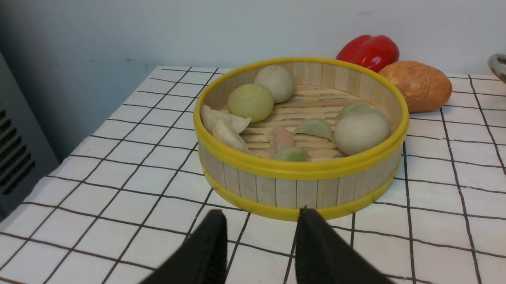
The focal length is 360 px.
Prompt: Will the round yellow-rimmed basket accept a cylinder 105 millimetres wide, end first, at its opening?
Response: Yes.

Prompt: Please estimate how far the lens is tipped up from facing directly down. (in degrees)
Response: 53°.

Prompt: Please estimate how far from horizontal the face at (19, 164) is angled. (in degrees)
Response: 89°.

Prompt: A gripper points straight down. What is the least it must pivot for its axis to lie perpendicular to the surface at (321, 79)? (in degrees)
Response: 88°.

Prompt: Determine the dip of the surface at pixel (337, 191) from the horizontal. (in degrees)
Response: 88°.

